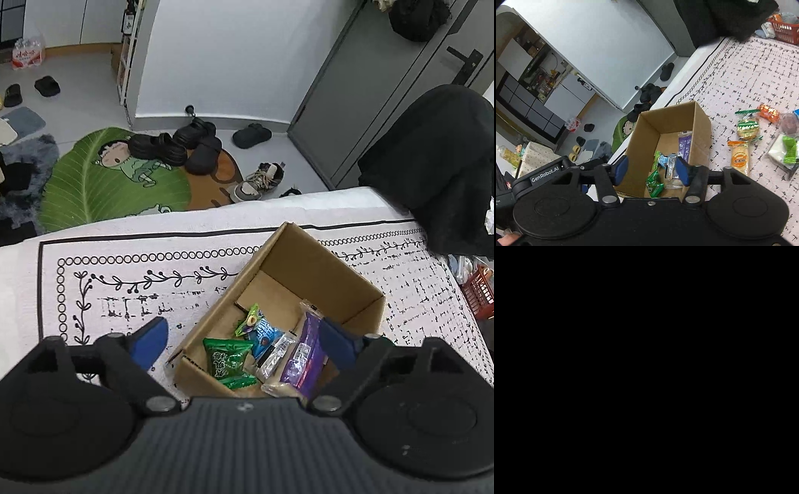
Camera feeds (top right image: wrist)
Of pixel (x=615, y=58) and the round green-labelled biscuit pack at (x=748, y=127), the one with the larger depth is pixel (x=615, y=58).
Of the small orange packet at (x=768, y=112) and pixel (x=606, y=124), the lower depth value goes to the small orange packet at (x=768, y=112).
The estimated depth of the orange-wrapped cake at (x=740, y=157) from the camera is 202 mm.
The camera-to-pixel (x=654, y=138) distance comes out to 375 mm.
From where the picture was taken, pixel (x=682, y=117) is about 309 mm away.
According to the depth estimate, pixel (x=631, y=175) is 298 mm from the camera.
